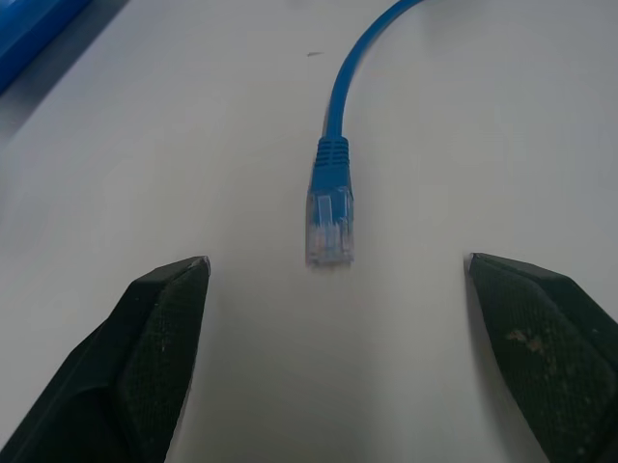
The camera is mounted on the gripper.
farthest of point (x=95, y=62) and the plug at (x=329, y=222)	point (x=95, y=62)
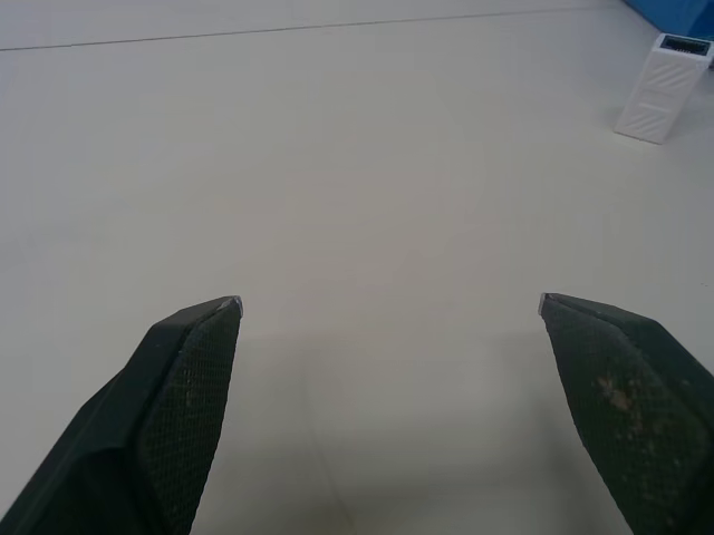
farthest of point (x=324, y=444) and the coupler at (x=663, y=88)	coupler at (x=663, y=88)
